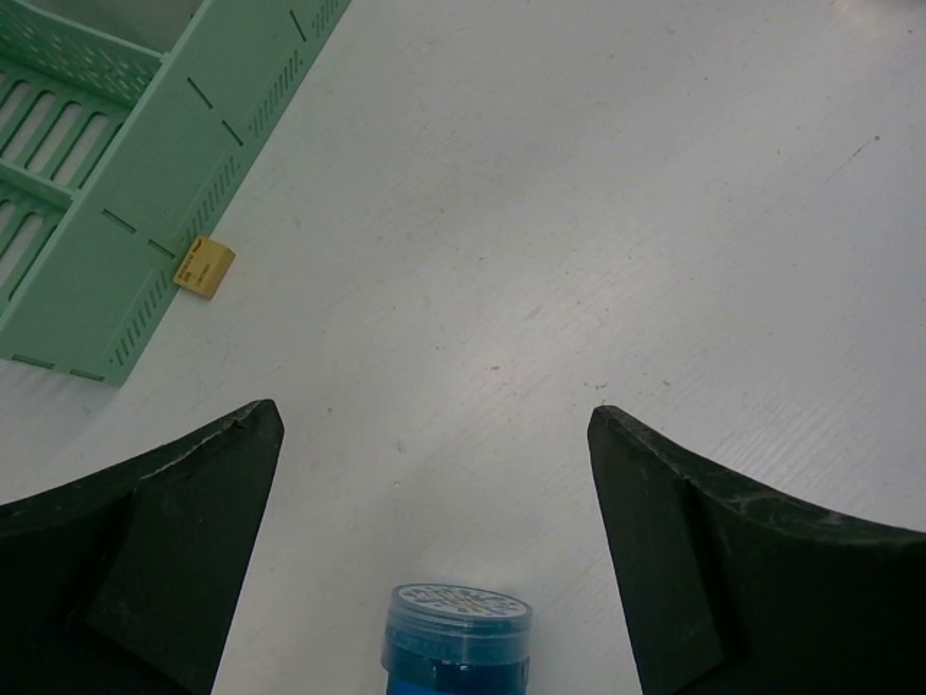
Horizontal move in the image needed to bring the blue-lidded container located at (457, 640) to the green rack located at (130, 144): left.
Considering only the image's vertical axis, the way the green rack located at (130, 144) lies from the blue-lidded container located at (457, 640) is up.
